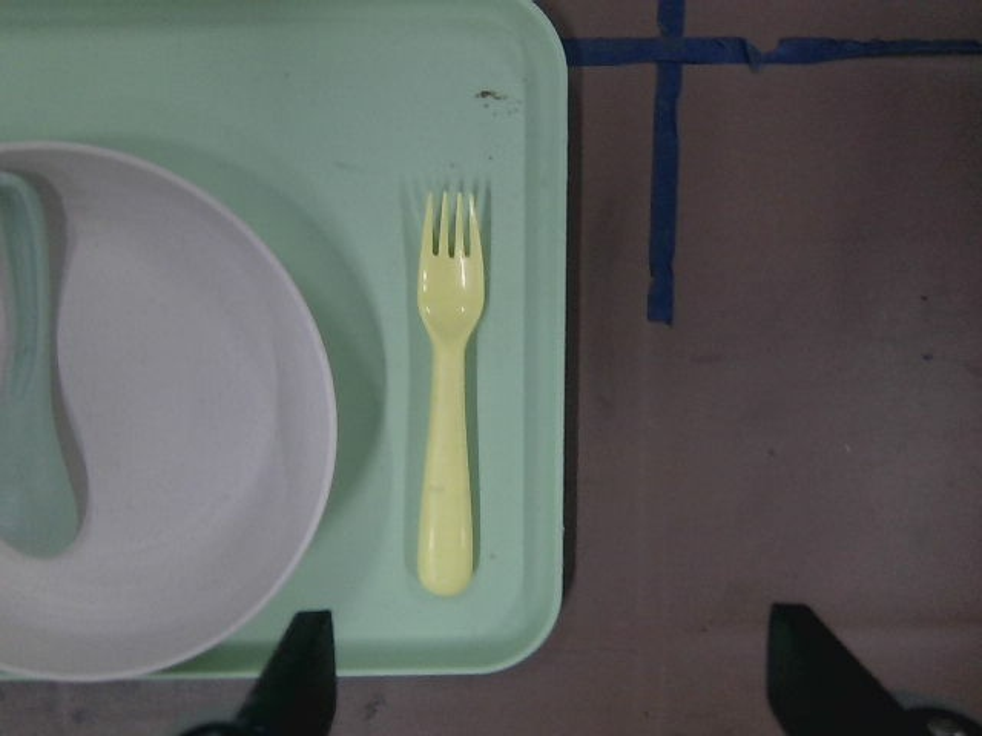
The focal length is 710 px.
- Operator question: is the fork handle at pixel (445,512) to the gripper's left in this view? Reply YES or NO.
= YES
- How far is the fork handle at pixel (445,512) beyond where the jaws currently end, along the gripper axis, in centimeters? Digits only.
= 12.2
